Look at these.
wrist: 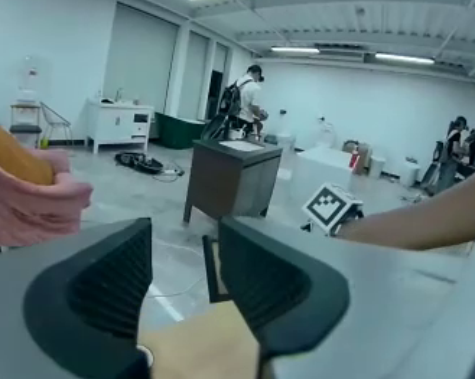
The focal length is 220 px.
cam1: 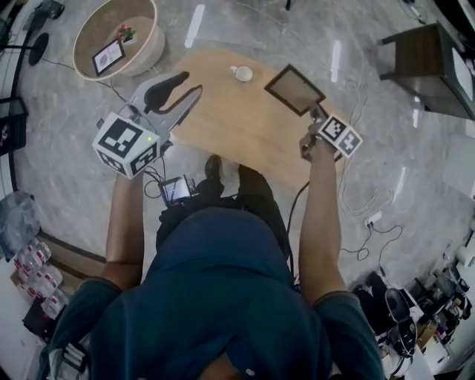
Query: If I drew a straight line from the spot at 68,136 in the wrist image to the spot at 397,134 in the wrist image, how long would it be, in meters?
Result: Somewhere around 7.70 m.
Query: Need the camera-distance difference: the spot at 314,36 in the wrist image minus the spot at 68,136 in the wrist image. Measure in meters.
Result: 1.23 m, approximately.
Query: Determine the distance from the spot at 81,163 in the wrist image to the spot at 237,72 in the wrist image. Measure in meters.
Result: Close to 4.60 m.
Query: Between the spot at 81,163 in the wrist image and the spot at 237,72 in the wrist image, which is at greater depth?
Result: The spot at 237,72 in the wrist image, by depth.
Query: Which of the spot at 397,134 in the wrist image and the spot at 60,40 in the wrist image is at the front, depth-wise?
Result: I'd say the spot at 60,40 in the wrist image.
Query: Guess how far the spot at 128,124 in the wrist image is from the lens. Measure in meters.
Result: Somewhere near 3.45 m.
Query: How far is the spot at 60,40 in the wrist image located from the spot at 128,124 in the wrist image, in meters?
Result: Just about 1.92 m.
